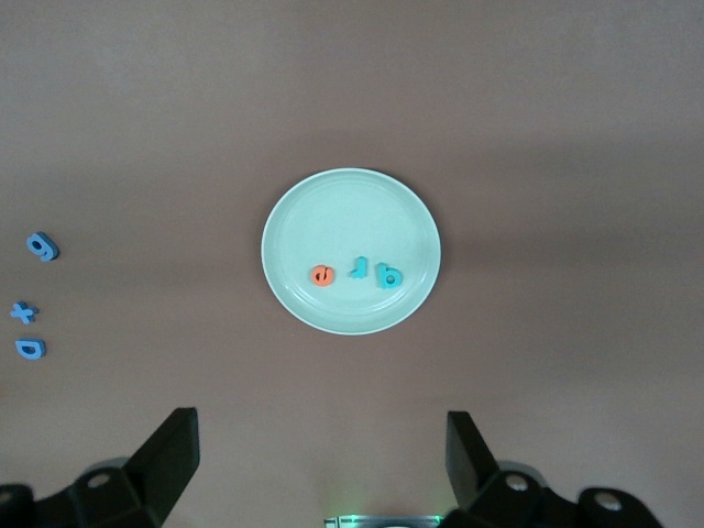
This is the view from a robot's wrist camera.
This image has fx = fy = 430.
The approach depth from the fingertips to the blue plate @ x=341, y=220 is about 32.5 centimetres.
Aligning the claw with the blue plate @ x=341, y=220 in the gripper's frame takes 0.1 centimetres to the left and 7.3 centimetres up.
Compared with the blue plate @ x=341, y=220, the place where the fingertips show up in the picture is lower.
